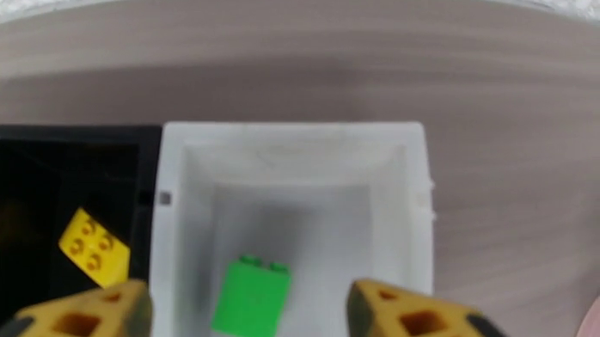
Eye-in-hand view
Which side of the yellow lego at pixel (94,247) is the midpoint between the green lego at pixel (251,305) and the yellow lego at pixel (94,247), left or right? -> right
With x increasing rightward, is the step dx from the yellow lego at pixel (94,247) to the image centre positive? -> yes
